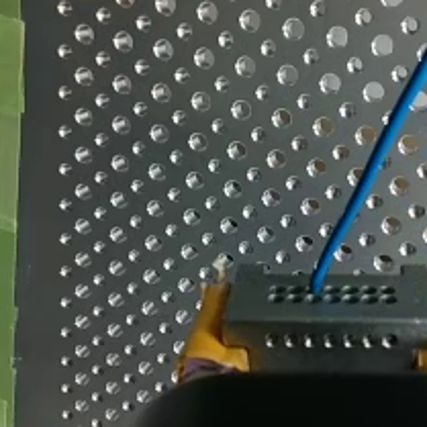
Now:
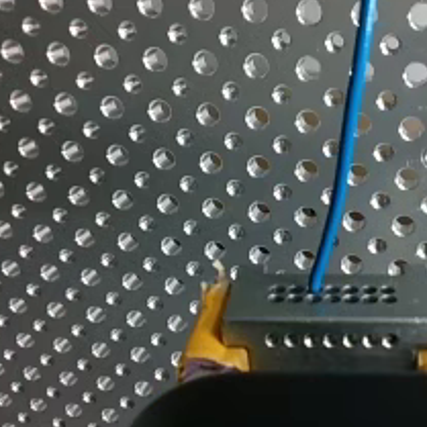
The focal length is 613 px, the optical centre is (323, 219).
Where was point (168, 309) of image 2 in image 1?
hidden
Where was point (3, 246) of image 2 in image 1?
[107, 242]
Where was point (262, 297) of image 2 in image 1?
on the gripper
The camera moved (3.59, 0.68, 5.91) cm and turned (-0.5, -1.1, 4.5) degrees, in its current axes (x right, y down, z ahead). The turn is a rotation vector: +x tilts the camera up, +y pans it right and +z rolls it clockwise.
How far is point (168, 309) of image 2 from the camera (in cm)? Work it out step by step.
Same point in image 1: hidden, so can't triangulate
Estimated depth: about 28.4 cm
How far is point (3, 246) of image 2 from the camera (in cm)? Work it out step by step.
Same point in image 1: (107, 242)
Lens distortion: small
With the camera's turn undone = (107, 242) rotated by (0.5, 1.1, -4.5) degrees = (122, 253)
Disparity in x = 122 - 3 = 119 px
Pixels from centre = 122 - 323 = -201 px
Depth = (focal length * move right - pixels from centre * move ahead) / disparity = (613 * 3.59 - (-201) * 5.91) / 119 = (2200.67 - (-1187.91)) / 119 = 3388.58 / 119 = 28.5 cm
